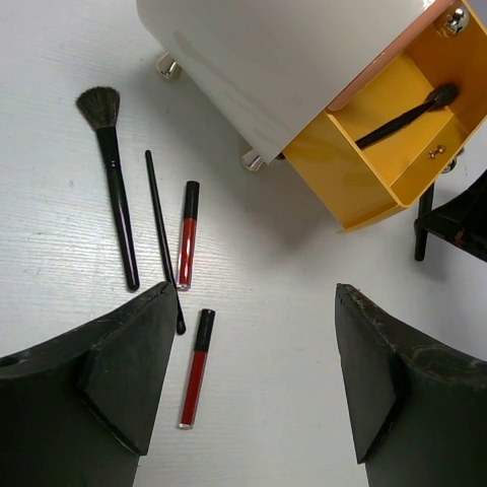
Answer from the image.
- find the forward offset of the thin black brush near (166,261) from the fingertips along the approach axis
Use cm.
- 14.0cm
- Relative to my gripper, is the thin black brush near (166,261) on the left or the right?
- left
